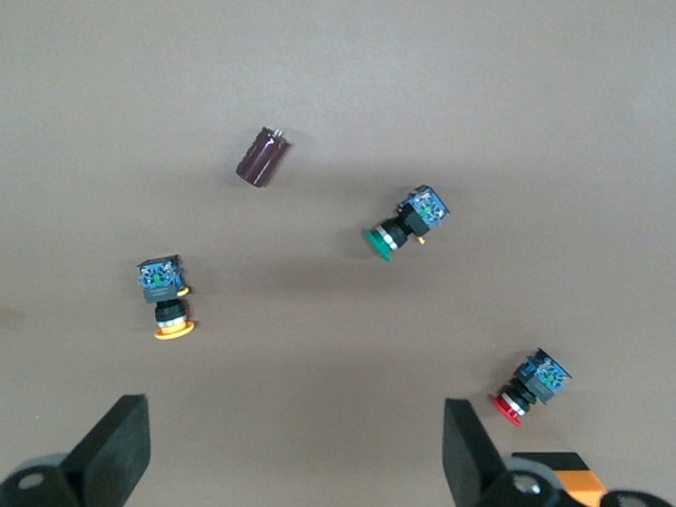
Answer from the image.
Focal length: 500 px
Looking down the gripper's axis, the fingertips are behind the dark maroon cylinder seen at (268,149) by 31.5 cm.
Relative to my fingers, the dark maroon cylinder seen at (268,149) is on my left.
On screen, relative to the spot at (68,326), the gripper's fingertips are lower.
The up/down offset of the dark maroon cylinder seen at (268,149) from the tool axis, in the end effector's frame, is 9.5 cm up.
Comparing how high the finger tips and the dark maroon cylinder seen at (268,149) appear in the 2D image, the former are lower.
